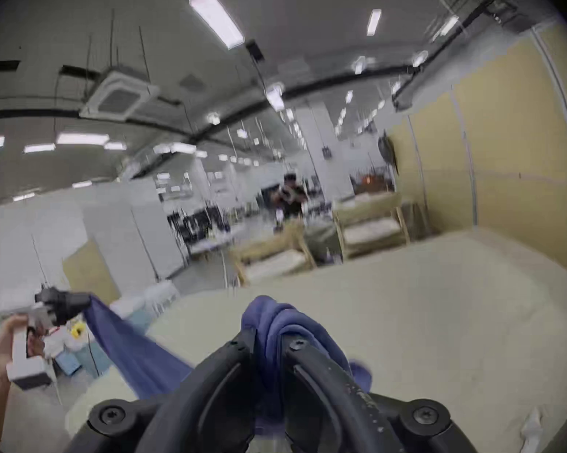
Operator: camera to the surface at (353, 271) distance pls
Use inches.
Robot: That's 38.4 in.
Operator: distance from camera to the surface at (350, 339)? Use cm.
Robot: Depth: 55.2 cm.
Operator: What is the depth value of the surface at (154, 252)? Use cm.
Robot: I'd say 404.4 cm.
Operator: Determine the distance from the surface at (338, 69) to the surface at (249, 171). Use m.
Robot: Roughly 5.236 m in a straight line.
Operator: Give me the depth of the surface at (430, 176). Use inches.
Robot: I'd say 72.0 in.
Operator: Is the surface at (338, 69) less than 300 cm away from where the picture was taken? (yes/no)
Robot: no
